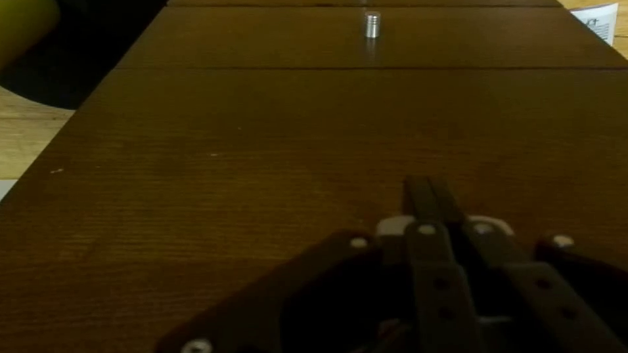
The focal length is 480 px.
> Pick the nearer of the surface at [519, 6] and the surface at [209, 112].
the surface at [209, 112]
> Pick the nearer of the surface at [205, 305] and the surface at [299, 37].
the surface at [205, 305]
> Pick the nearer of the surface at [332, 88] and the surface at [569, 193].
the surface at [569, 193]
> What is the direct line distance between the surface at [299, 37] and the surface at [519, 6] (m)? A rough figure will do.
0.20m
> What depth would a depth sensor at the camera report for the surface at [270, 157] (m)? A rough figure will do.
0.24m
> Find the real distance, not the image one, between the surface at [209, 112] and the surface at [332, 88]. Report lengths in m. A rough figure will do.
0.07m
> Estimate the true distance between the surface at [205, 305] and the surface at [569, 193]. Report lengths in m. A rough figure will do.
0.16m
